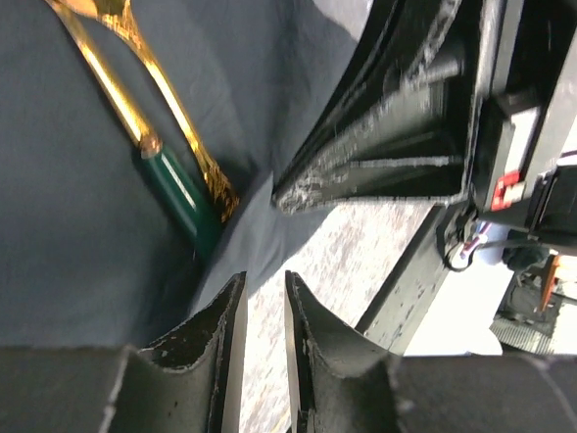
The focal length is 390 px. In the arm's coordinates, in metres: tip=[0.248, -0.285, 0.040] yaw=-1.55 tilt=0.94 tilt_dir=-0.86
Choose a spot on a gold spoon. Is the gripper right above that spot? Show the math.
Gold spoon: at (110, 14)
Spot straight below the gripper: (223, 264)
Error right in the image ≈ -0.035 m
Error up in the image ≈ 0.091 m
Image right, in the arm's axes = (cos(yaw), sin(yaw)) = (cos(-1.55), sin(-1.55)) = (0.021, -1.000)
Image up, in the arm's axes = (-sin(yaw), cos(yaw)) = (1.000, 0.021)
Move = error right × image right + error up × image up = -0.035 × (0.021, -1.000) + 0.091 × (1.000, 0.021) = (0.090, 0.037) m
Target = tip + move = (0.248, -0.285) + (0.090, 0.037) = (0.338, -0.248) m
Distance to move = √(0.090² + 0.037²) = 0.097 m
Lined up (within 0.02 m)? 0.097 ≥ 0.02, so no
